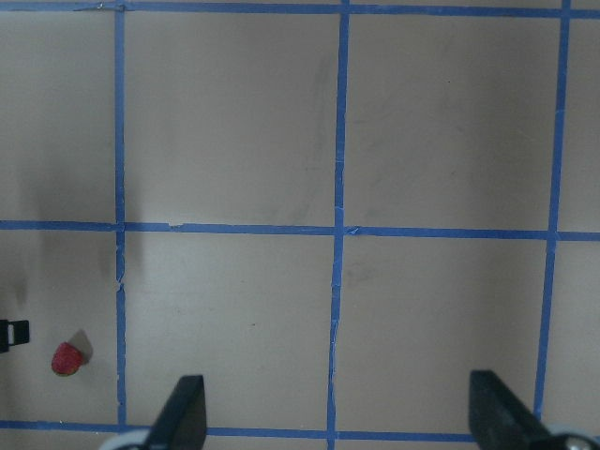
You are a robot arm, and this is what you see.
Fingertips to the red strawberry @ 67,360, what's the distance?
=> Around 417 mm.
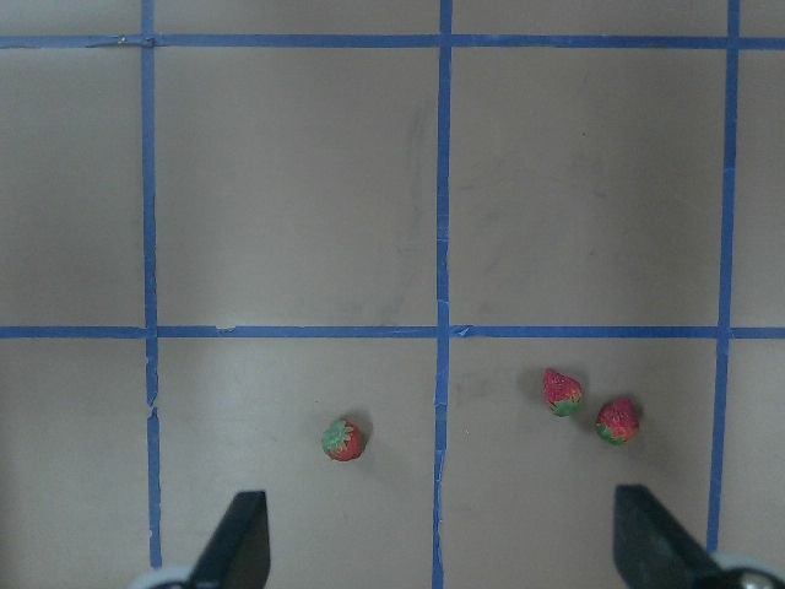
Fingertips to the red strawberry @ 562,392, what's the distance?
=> Around 312 mm.
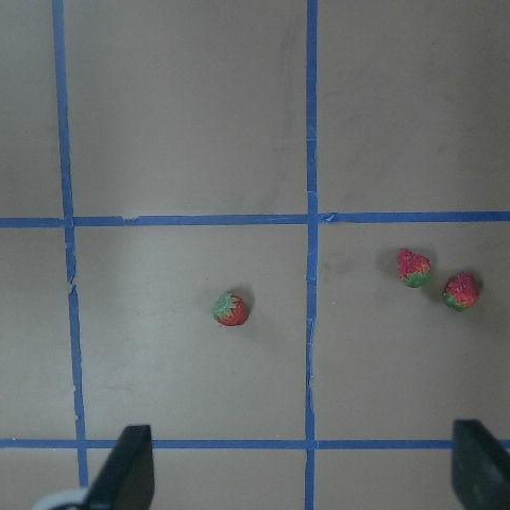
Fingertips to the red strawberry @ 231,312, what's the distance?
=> Around 313 mm.
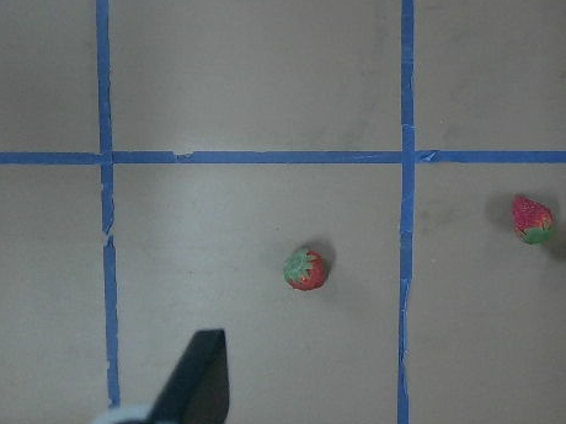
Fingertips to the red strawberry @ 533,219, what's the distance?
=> Around 301 mm.
